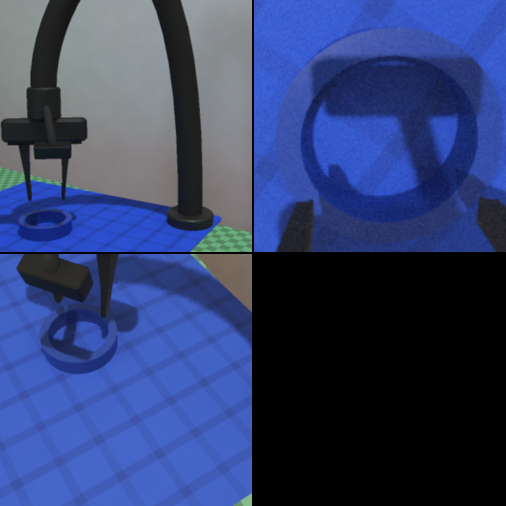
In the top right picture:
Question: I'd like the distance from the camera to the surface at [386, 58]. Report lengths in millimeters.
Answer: ~151mm.

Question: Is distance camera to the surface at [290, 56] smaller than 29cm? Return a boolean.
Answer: True

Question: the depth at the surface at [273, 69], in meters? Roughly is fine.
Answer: ~0.15m.

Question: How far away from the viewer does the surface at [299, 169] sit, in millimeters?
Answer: ~137mm.

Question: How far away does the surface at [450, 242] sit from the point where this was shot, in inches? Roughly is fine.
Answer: ~7in.

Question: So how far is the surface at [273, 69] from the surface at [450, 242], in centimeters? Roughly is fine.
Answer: ~13cm.

